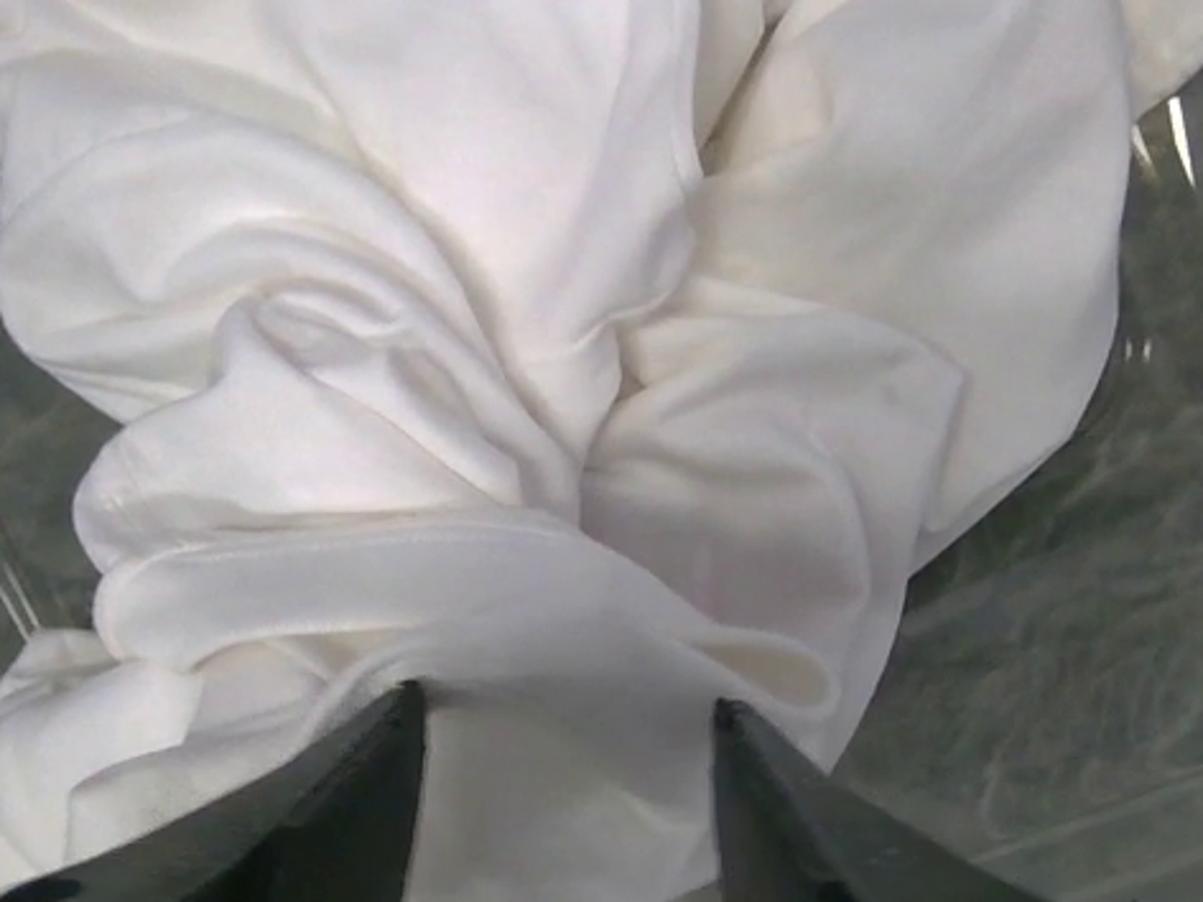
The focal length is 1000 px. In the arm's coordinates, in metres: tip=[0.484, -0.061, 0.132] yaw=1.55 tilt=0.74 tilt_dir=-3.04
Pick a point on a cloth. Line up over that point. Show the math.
Cloth: at (561, 345)
Where the gripper would land: (570, 711)
Offset right in the image ≈ -0.009 m
Offset up in the image ≈ 0.060 m
Image right, in the arm's axes = (cos(yaw), sin(yaw)) = (cos(1.55), sin(1.55)) = (0.021, 1.000)
Image up, in the arm's axes = (-sin(yaw), cos(yaw)) = (-1.000, 0.021)
Move = offset right * image right + offset up * image up = -0.009 * (0.021, 1.000) + 0.060 * (-1.000, 0.021) = (-0.060, -0.008) m
Goal = tip + move = (0.484, -0.061) + (-0.060, -0.008) = (0.424, -0.069) m
Length of the move = sqrt((-0.060)^2 + (-0.008)^2) = 0.061 m
Lined up to begin with (within 0.02 m)? 0.061 >= 0.02, so no
